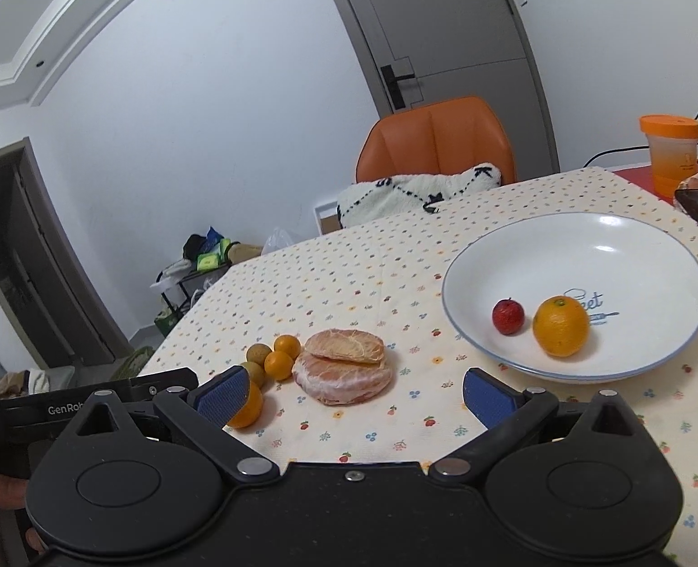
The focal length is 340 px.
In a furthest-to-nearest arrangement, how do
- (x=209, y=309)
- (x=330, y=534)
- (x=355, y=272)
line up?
1. (x=209, y=309)
2. (x=355, y=272)
3. (x=330, y=534)

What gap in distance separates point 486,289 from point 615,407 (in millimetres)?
203

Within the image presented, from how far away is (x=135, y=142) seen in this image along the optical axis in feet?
5.620

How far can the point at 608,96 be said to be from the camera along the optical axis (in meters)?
0.817

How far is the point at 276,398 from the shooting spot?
261mm

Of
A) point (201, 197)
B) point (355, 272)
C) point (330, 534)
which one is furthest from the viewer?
point (201, 197)

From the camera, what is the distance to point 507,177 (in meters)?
0.756

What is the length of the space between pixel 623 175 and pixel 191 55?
2.038 meters

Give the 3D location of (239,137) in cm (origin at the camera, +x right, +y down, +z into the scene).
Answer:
(-60.7, -80.6, 167.8)

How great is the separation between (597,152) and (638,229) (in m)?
1.276

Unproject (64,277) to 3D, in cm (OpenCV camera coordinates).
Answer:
(-234.9, -5.8, 205.4)

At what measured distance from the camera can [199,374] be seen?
33.5 cm

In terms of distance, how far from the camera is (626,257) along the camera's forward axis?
214mm

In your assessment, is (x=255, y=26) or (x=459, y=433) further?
(x=255, y=26)

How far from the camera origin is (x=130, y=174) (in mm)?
1821

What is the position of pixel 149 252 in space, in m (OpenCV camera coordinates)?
(-1.411, -0.227, 2.093)

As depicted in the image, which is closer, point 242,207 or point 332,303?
point 332,303

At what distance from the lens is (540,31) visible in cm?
105.0

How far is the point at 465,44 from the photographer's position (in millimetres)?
1299

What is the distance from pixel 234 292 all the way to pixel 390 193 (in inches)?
21.20

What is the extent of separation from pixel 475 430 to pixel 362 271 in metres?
0.263

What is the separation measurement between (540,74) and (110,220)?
2.884 meters

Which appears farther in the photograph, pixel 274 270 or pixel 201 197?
pixel 201 197
